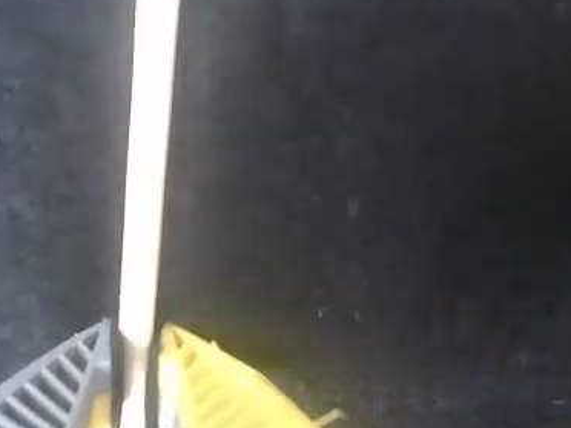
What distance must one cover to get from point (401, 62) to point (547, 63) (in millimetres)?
23

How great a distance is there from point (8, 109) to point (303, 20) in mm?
51

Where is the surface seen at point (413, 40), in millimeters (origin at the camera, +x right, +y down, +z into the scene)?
(20, -27, 114)

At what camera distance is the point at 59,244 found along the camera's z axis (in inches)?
4.97

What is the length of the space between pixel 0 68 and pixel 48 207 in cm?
2.6

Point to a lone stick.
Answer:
(151, 112)

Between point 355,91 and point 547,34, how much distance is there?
3.0cm

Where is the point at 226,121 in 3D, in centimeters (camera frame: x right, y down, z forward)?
(-1.0, -1.5, 11.6)

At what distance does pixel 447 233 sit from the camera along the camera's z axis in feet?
0.417

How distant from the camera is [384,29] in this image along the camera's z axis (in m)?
0.112

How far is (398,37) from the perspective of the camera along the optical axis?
0.113 meters

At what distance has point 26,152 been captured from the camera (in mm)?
119

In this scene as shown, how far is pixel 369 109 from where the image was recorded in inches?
4.61

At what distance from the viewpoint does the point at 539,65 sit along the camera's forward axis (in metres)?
0.117

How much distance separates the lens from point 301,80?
0.114m
